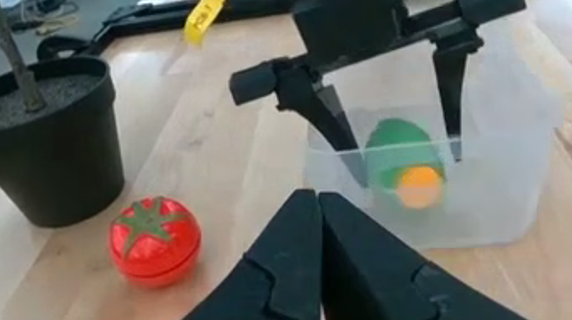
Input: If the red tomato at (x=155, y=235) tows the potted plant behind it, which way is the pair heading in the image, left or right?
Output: right
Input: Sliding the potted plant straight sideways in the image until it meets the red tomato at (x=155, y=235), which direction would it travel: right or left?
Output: right
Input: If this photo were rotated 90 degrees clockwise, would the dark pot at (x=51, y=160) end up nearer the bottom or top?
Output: top
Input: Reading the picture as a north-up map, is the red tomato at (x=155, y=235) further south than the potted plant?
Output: yes
